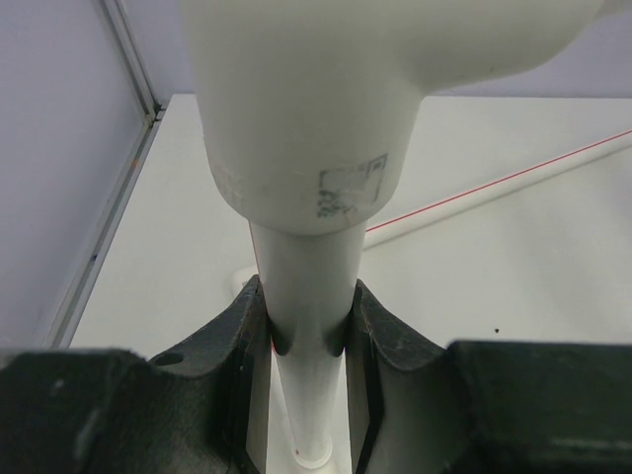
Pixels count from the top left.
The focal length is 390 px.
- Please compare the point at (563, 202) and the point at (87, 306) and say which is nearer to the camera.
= point at (87, 306)
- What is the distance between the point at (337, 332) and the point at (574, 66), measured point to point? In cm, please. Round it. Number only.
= 73
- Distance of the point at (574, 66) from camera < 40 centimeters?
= No.
